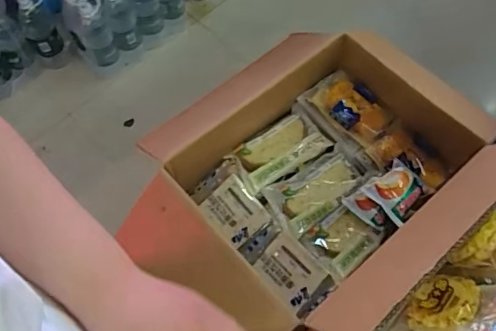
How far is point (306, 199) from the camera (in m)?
0.835
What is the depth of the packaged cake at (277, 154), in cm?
88.1
